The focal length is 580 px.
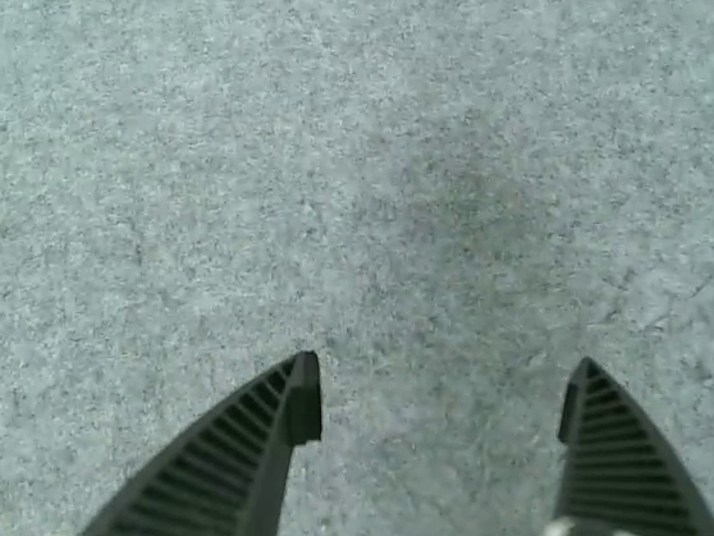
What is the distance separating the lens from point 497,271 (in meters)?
0.324

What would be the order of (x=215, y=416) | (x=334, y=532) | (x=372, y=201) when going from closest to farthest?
(x=215, y=416) → (x=334, y=532) → (x=372, y=201)

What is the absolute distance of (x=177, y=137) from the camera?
1.129 ft

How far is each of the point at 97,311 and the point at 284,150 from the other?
13.9 centimetres

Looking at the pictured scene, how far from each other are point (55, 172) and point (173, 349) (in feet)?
0.423

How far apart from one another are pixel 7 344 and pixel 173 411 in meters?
0.101

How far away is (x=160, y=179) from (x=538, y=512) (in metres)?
0.275

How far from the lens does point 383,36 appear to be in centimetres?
35.8

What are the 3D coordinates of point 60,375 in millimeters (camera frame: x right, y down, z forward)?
(-160, 58, 313)

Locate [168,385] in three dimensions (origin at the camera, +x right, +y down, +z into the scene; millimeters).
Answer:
(-102, 64, 312)

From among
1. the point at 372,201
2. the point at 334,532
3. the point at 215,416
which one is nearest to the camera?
the point at 215,416

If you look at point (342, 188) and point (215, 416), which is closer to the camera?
point (215, 416)

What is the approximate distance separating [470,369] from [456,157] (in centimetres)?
12.2

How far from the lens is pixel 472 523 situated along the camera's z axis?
0.294 m

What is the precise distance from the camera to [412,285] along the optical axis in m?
0.323

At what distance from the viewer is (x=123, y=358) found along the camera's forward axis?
1.032ft

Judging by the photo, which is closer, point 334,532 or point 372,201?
point 334,532

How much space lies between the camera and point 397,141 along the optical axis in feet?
1.122

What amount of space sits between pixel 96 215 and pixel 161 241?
0.042 metres

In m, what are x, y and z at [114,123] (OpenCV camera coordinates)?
(-0.145, -0.086, 0.347)

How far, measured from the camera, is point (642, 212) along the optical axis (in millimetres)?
331

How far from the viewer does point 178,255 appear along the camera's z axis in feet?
1.076
